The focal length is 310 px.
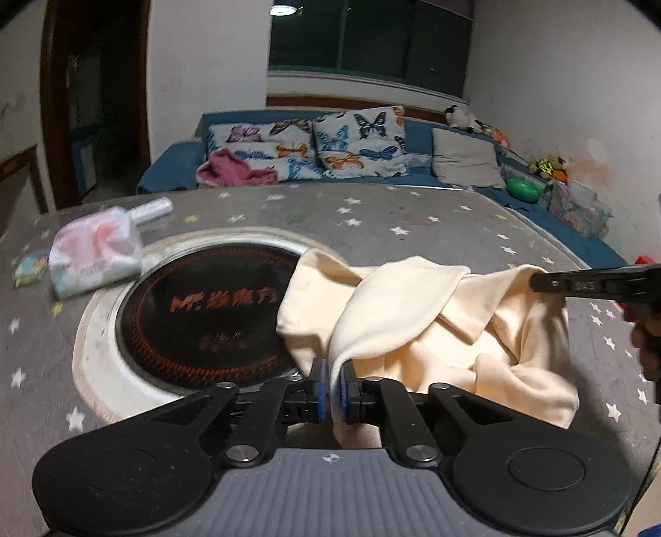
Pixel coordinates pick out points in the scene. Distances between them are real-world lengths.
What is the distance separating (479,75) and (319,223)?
296.7 cm

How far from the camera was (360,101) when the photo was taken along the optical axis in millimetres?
1944

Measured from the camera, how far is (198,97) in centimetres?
147.4

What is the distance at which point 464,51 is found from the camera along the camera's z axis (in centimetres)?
215.7

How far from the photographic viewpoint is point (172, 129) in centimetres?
153.5

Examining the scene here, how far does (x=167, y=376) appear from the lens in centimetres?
21.5

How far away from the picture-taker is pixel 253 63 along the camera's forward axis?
1.460m

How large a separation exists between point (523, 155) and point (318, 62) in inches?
73.34

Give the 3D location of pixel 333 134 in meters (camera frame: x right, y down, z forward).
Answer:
(0.004, -0.921, 1.671)

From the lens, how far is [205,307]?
0.930 ft

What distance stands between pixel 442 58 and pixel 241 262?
3.087m

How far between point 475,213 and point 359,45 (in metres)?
2.442

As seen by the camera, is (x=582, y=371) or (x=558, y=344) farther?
(x=582, y=371)

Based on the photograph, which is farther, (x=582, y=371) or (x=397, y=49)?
(x=397, y=49)

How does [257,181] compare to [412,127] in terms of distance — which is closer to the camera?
[257,181]

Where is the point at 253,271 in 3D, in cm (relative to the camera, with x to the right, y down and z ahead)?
(-8.9, -2.0, 34.0)

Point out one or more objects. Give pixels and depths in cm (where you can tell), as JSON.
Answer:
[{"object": "grey star-patterned table", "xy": [413, 223], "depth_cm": 47.9}, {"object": "tissue pack", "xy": [93, 254], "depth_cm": 26.0}, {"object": "black induction cooktop", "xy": [198, 314], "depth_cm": 27.6}, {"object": "cream garment", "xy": [417, 314]}, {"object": "blue sofa", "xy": [326, 180]}, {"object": "white remote", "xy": [151, 209], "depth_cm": 42.0}]

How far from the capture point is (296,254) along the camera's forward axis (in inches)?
14.70
